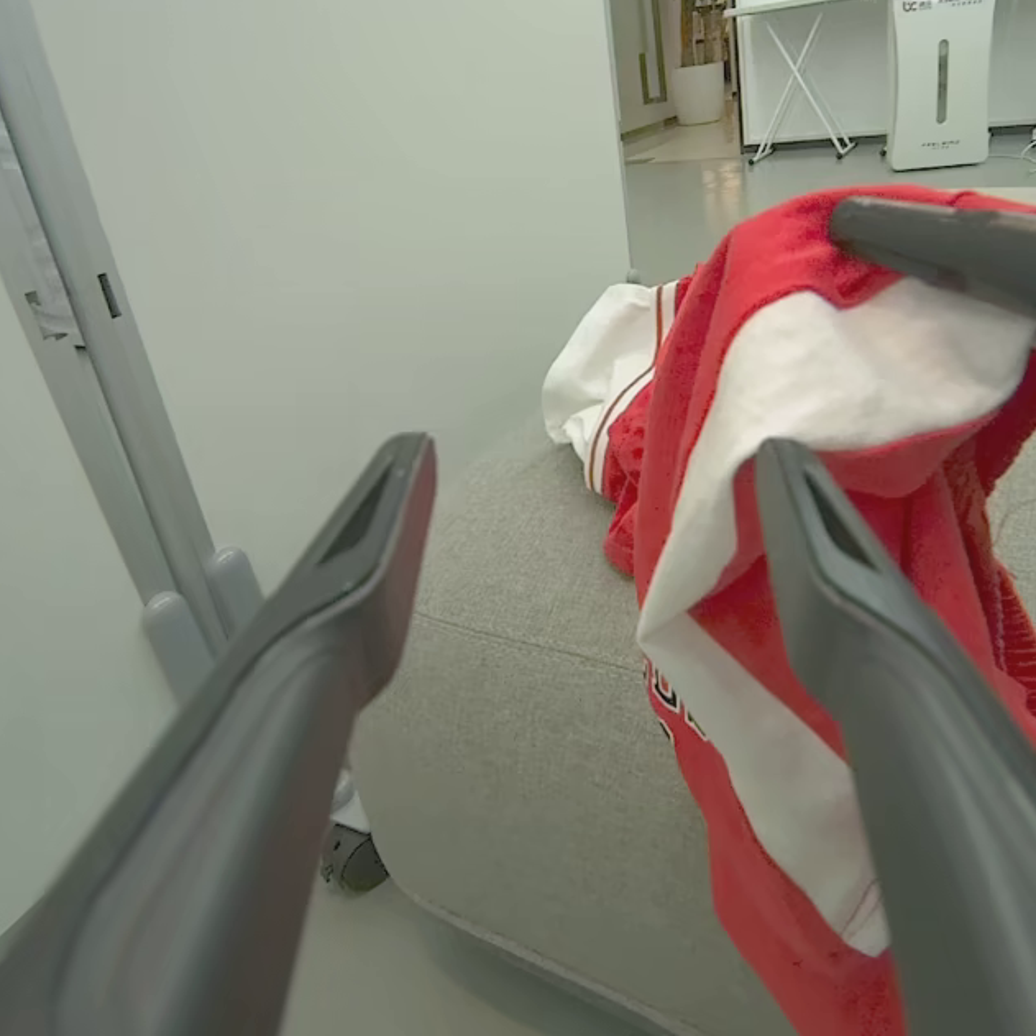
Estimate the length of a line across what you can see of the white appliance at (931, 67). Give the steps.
True size: about 33.7 cm
Edge pixels: (891, 66), (987, 69)
Apparent size = sqrt((987 - 891)^2 + (69 - 66)^2) = 96 px
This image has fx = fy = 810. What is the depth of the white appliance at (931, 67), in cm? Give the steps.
Depth = focal length * true size / apparent size = 810 * 33.7 / 96 = 284.3 cm
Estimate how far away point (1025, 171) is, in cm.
290.1
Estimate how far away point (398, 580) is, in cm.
8.5
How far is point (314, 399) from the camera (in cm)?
81.0
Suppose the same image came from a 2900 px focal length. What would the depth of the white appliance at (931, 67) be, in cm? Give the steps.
Depth = focal length * true size / apparent size = 2900 * 33.7 / 96 = 1018.0 cm
